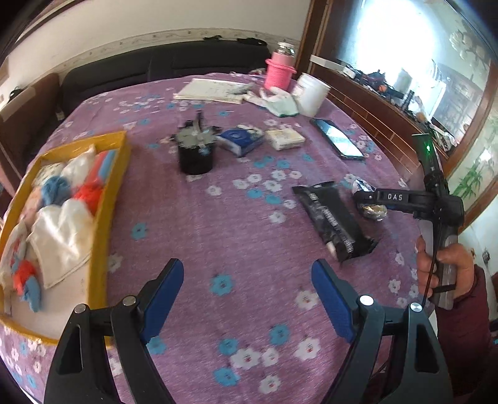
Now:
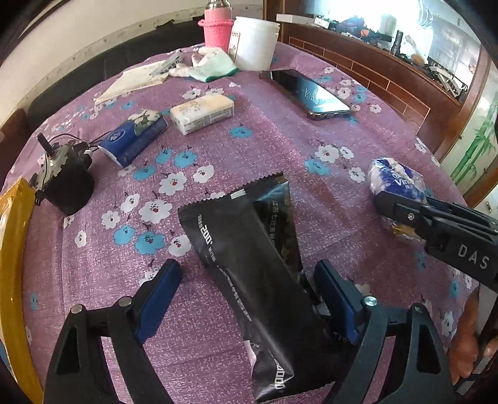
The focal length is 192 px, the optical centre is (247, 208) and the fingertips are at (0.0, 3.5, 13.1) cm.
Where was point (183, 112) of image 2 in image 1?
[277, 136]
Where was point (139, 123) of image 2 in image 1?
[253, 134]
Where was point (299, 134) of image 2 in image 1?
[336, 166]
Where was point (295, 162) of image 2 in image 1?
[336, 180]
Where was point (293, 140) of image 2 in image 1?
[334, 168]
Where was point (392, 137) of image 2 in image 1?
[385, 176]
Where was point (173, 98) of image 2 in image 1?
[258, 121]
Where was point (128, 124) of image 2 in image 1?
[243, 131]
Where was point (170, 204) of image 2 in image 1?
[280, 184]
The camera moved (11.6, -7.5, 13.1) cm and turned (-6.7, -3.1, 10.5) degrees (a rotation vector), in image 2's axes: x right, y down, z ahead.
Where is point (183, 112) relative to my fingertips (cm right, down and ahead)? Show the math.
Same point in image 1: (277, 136)
Lens distortion: too large to triangulate
Estimated depth ~ 18.4 cm
Right of the camera ~ -7.1 cm
Down from the camera ~ -10.7 cm
From the fingertips = (right, down, depth) - fingertips = (-7.1, -10.7, 18.4) - (0.0, 3.5, 13.1) = (-7.1, -14.2, 5.3) cm
Between the fingers? no
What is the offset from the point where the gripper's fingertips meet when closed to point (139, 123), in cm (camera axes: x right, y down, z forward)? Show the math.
Same point in image 1: (253, 134)
Lens distortion: too large to triangulate
Estimated depth ~ 16.8 cm
Right of the camera ~ -11.6 cm
Down from the camera ~ -9.2 cm
From the fingertips = (right, down, depth) - fingertips = (-11.6, -9.2, 16.8) - (0.0, 3.5, 13.1) = (-11.6, -12.7, 3.7) cm
Between the fingers? no
